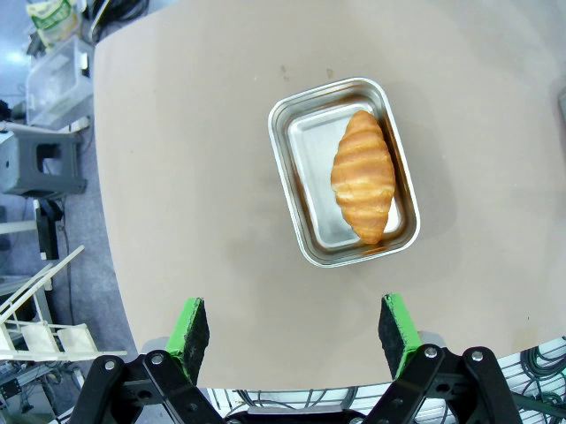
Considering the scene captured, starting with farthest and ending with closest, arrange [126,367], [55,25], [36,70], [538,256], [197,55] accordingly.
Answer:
1. [36,70]
2. [55,25]
3. [197,55]
4. [538,256]
5. [126,367]

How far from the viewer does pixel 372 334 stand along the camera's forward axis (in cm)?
37.9

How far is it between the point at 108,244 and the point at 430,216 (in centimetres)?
159.2

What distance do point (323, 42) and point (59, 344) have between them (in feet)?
6.096

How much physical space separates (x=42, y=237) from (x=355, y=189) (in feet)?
6.313

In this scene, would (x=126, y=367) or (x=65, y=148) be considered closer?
(x=126, y=367)

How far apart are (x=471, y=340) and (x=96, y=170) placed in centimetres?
173.0

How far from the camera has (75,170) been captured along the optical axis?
59.01 inches

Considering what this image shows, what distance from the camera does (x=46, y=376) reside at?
169.6 cm

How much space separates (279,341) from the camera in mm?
408

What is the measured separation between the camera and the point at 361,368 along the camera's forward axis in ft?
1.267

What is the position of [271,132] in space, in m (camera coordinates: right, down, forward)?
(-0.011, -0.089, 0.329)

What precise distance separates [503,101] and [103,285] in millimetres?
1835

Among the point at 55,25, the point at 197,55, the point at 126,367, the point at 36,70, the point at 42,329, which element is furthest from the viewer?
the point at 36,70

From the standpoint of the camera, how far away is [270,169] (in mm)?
392

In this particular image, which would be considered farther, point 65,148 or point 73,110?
point 73,110

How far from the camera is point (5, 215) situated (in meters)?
1.797

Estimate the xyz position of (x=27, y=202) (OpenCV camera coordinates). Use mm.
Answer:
(-1735, -93, 1697)

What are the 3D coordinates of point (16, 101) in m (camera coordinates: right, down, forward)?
(-1.880, -0.815, 1.593)

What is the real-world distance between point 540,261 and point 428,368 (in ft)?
1.238

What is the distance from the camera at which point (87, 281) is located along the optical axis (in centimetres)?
157.3

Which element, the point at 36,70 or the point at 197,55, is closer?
the point at 197,55

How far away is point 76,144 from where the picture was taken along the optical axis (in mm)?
1524
